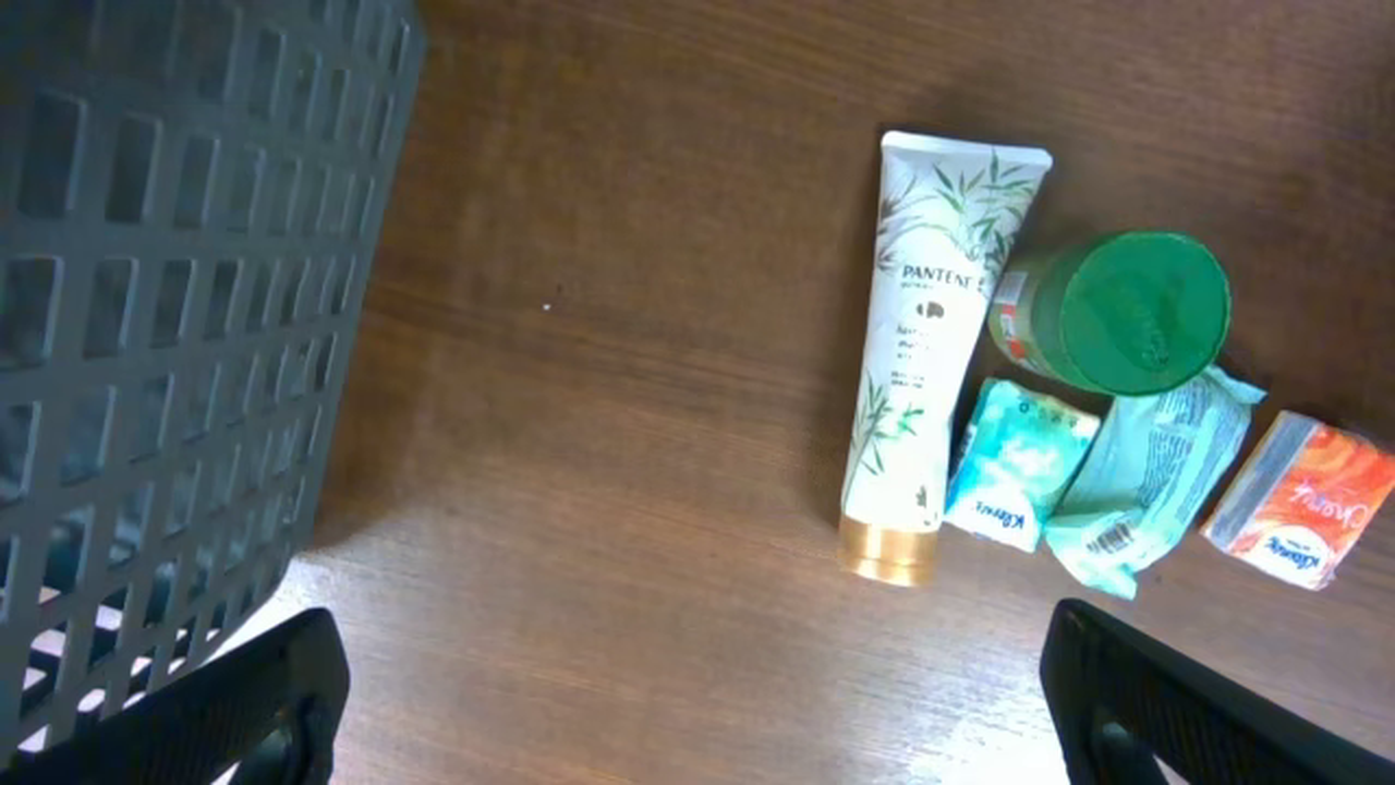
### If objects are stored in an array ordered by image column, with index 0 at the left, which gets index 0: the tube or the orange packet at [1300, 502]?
the tube

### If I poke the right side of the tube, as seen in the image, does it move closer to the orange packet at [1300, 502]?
no

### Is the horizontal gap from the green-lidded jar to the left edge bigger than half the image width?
yes

